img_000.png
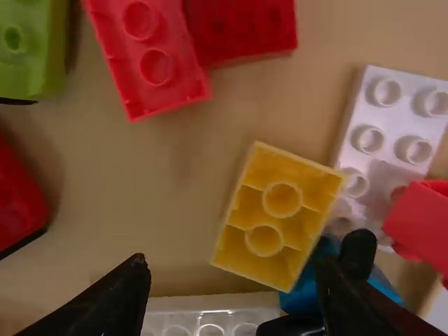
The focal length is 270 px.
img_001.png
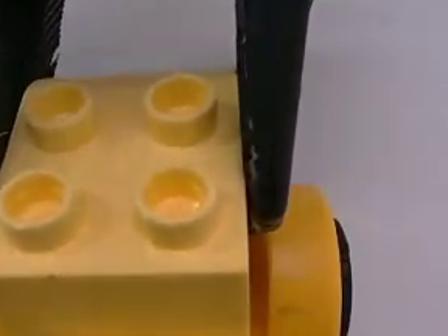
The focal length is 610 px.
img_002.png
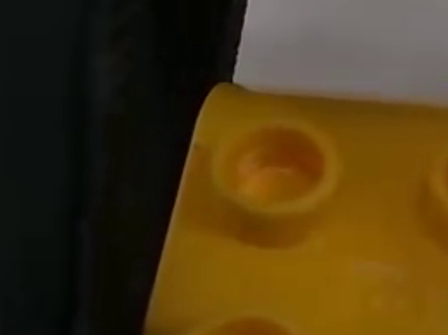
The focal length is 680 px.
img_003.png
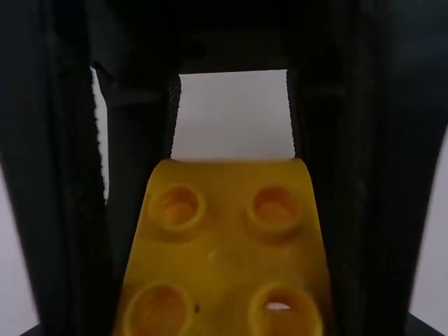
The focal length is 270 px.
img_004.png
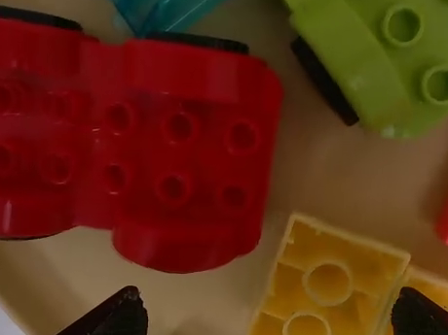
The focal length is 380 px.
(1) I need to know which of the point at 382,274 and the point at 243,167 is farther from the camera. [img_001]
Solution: The point at 382,274.
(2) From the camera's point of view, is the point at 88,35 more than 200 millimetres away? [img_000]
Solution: No.
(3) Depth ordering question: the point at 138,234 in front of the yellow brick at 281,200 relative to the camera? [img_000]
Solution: No.
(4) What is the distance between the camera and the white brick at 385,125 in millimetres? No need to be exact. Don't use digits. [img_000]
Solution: Ninety-six millimetres.
